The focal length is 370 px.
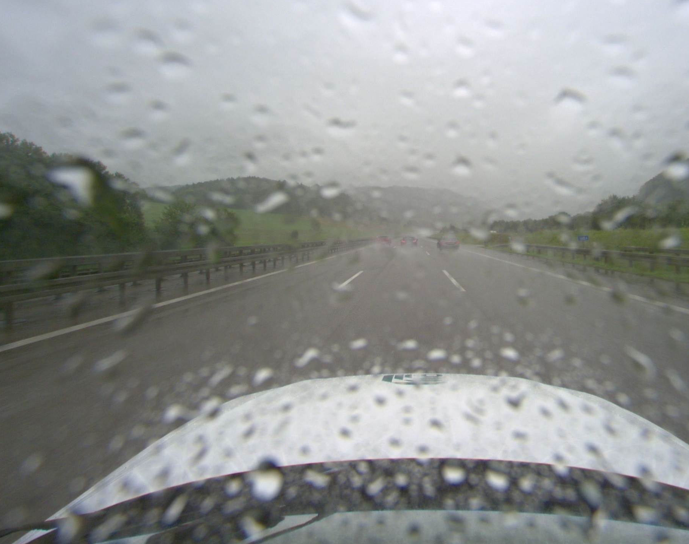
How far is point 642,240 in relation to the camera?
1670 cm

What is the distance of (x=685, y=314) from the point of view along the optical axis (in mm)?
5942

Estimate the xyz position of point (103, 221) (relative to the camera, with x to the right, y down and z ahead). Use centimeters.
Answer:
(-2341, -535, 4149)

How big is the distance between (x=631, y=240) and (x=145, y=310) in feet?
71.3

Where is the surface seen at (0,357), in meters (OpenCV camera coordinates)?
(-4.38, 1.04, 5.86)

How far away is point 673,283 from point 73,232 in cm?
4341

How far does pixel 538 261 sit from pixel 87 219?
40265 mm

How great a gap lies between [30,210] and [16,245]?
2.93m

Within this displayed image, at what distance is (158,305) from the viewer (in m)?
9.38

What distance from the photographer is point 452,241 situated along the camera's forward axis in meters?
32.0

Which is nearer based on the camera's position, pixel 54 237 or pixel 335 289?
pixel 335 289

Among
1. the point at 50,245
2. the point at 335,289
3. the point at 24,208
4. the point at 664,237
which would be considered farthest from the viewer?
the point at 50,245

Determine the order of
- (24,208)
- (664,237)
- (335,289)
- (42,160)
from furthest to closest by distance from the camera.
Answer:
(42,160) → (24,208) → (664,237) → (335,289)

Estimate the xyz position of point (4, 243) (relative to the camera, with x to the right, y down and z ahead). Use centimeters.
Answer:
(-2470, -244, 3238)

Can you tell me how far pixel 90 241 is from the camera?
39.7 meters

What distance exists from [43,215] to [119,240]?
946cm

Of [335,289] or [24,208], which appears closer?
[335,289]

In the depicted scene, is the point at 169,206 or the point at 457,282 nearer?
the point at 457,282

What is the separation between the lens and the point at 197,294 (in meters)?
10.9

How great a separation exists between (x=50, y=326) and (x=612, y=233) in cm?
2520

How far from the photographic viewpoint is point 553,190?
57.7 feet

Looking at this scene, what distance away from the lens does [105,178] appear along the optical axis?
286ft

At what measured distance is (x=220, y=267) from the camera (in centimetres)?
1465
